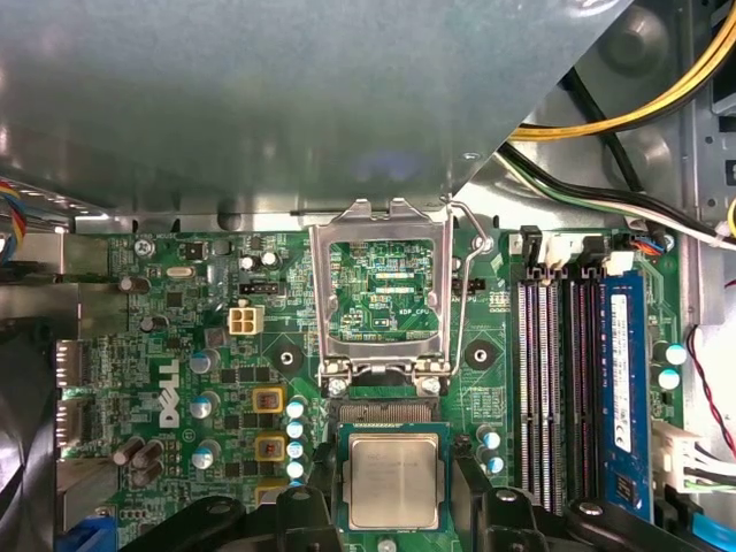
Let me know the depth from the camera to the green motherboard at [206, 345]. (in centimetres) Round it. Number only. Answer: 18
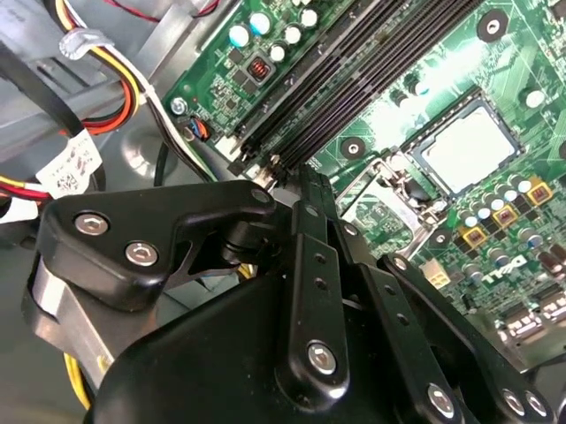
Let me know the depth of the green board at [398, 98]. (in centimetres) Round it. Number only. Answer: 16
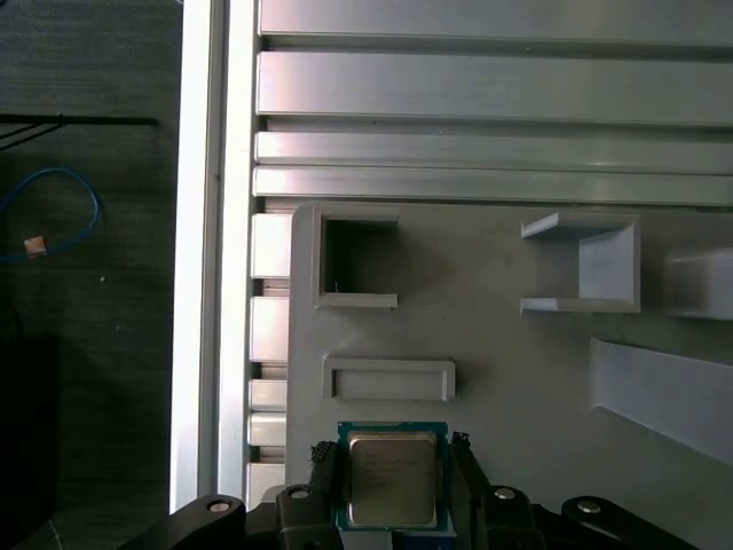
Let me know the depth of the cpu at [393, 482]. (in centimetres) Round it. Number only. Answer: 15
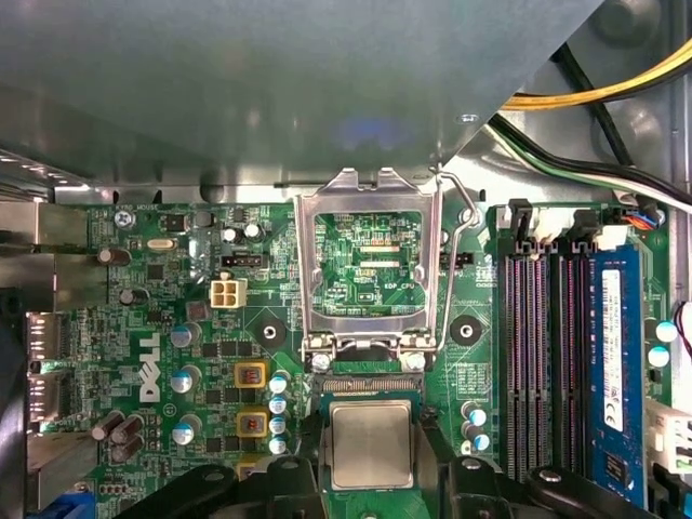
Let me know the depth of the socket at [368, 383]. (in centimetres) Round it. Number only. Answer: 16
